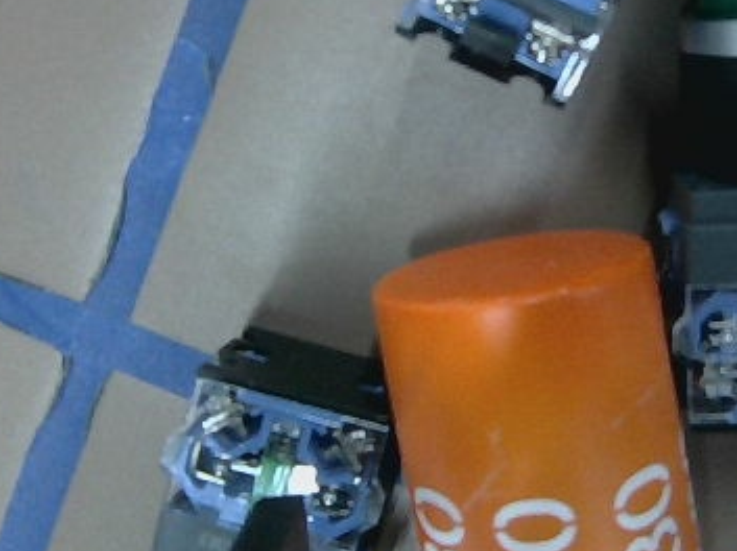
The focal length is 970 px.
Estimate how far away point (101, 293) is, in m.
0.185
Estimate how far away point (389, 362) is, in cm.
14.9
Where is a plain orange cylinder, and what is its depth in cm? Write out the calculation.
Position in the image: (525, 343)
Edge pixels: (411, 486), (680, 440)
Span in the image = sqrt((680 - 411)^2 + (486 - 440)^2) = 273 px
True span ≈ 4.1 cm
Distance = focal length * true span / span in the image = 970 * 4.1 / 273 = 14.6 cm
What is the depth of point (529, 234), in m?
0.178
